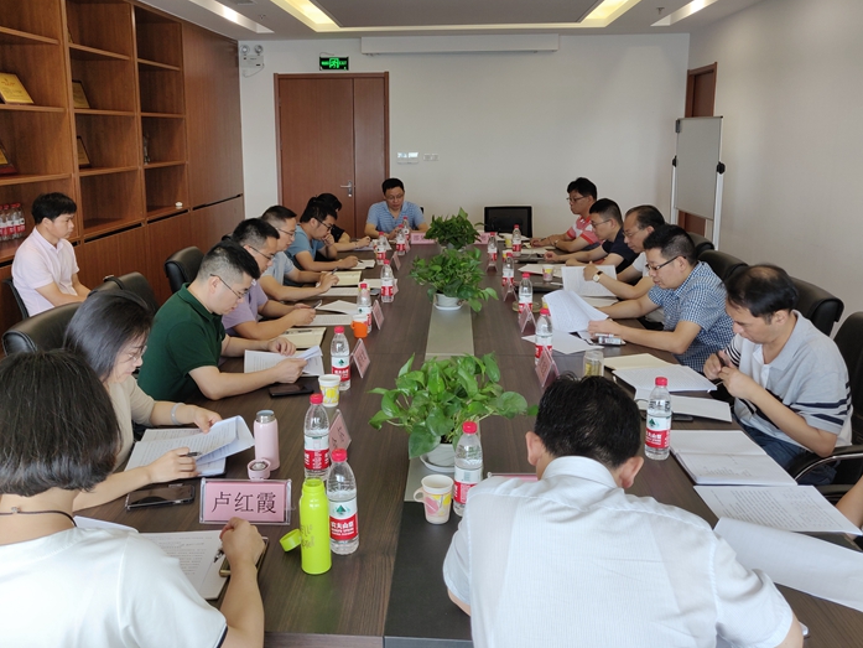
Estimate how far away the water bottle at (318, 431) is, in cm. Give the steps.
Edges: (316, 393), (317, 478)
Actual size ≈ 22.0 cm
Size in pixels = √((317 − 316)² + (478 − 393)²) = 85 px
Focal length ≈ 710 px
Depth = focal length × actual size / size in pixels = 710 × 22.0 / 85 = 183.8 cm
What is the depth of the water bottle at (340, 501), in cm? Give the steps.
Edges: (339, 447), (344, 554)
Actual size ≈ 24.1 cm
Size in pixels = √((344 − 339)² + (554 − 447)²) = 107 px
Depth = focal length × actual size / size in pixels = 710 × 24.1 / 107 = 159.9 cm
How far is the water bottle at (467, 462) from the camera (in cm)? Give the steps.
Edges: (465, 421), (462, 515)
Actual size ≈ 23.2 cm
Size in pixels = √((465 − 462)² + (515 − 421)²) = 94 px
Depth = focal length × actual size / size in pixels = 710 × 23.2 / 94 = 175.2 cm
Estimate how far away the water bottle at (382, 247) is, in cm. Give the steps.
Edges: (385, 236), (380, 263)
Actual size ≈ 19.6 cm
Size in pixels = √((385 − 380)² + (263 − 236)²) = 27 px
Depth = focal length × actual size / size in pixels = 710 × 19.6 / 27 = 515.4 cm
